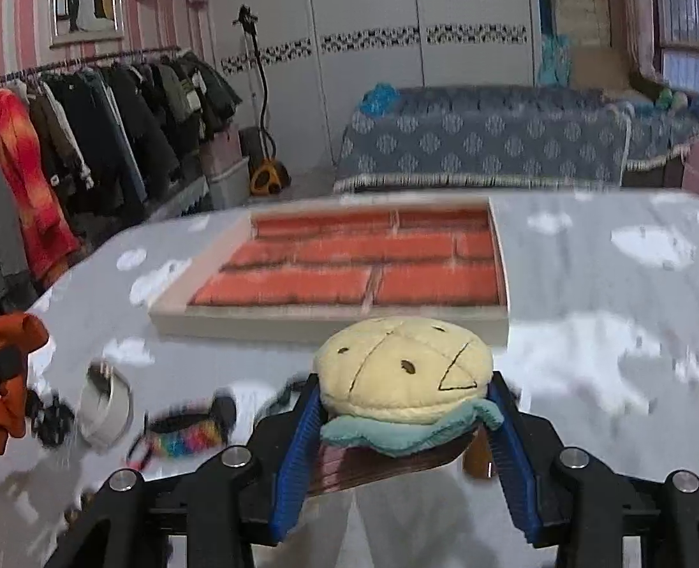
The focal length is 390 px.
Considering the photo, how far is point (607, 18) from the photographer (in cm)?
250.9

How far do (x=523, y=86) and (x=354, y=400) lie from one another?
3613mm

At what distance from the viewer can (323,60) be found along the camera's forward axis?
320.1 cm

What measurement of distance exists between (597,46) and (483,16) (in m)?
1.17

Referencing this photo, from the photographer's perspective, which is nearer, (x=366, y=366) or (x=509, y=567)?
(x=366, y=366)

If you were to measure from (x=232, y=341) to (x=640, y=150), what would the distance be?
1.89 meters

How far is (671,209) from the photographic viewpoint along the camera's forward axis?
0.42 metres

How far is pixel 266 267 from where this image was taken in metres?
0.47

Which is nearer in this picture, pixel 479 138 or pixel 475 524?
pixel 475 524

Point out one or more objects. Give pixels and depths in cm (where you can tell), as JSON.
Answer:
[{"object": "small grey ring-shaped holder", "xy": [107, 403]}, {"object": "plush burger hair clip", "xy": [404, 374], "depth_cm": 10.5}, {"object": "rainbow band", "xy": [183, 438]}]

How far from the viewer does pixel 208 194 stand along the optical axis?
2760 millimetres

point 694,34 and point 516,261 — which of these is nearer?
point 516,261

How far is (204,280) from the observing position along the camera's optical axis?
1.485 ft

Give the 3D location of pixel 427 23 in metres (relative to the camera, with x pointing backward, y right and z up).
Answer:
(-2.888, 0.616, 2.313)

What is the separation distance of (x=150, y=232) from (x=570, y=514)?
738 millimetres

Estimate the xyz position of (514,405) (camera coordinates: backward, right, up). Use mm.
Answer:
(-94, 43, -32)

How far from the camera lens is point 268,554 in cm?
17.4

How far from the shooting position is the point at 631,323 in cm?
26.2
